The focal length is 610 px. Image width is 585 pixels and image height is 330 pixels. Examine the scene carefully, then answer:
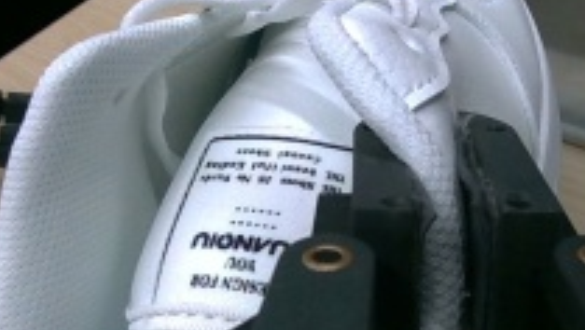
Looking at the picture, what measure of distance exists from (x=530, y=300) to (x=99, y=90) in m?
0.08

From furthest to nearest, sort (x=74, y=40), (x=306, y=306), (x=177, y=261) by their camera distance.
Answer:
(x=74, y=40) > (x=177, y=261) > (x=306, y=306)

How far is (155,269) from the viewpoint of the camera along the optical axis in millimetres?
100

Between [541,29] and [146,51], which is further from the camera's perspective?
[541,29]

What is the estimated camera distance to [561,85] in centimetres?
34.1

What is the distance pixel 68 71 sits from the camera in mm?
102

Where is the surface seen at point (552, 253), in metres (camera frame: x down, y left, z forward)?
(0.011, -0.031, 0.070)

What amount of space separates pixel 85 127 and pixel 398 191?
0.182ft

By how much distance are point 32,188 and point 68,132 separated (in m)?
0.01

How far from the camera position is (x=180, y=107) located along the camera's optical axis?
136mm

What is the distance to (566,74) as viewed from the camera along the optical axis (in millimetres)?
346

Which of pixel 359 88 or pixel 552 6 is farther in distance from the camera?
pixel 552 6

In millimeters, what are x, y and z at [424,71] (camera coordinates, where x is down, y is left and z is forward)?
(-18, -26, 115)

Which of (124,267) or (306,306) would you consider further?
(124,267)

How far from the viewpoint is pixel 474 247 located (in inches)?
3.36

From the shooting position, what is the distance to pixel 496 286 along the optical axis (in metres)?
0.08

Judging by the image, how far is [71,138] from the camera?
103 mm

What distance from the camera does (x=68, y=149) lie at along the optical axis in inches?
4.07

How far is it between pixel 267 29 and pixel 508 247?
3.56 inches

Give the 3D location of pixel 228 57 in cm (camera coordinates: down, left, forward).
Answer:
(-2.5, 1.5, 14.4)

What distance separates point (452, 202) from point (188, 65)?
69 mm

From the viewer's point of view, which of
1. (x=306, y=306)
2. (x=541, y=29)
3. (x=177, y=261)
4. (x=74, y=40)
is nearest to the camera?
(x=306, y=306)

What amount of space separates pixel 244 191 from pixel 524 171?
1.72 inches
